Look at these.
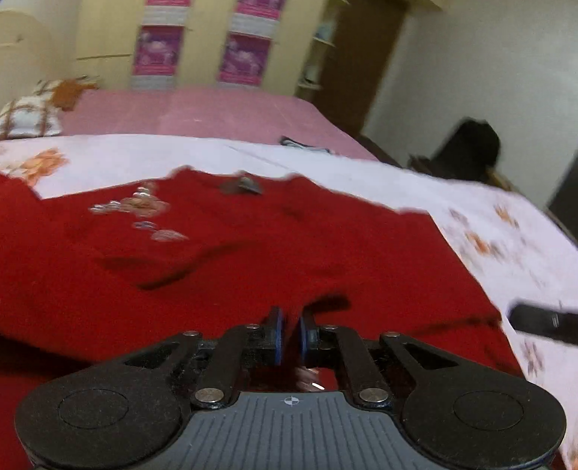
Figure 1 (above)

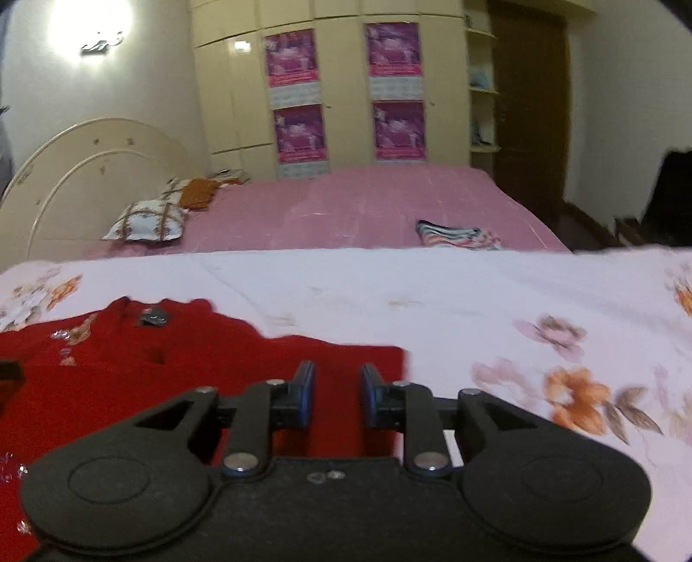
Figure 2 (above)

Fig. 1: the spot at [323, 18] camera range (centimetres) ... 223
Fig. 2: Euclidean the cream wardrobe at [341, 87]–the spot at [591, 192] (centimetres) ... 237
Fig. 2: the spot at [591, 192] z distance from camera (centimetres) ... 214
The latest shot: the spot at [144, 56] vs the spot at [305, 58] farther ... spot at [305, 58]
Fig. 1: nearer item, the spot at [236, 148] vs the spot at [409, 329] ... spot at [409, 329]
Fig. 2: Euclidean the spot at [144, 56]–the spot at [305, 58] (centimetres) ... 115
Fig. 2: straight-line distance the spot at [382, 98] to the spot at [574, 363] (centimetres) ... 235
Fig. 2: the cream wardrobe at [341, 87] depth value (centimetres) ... 198
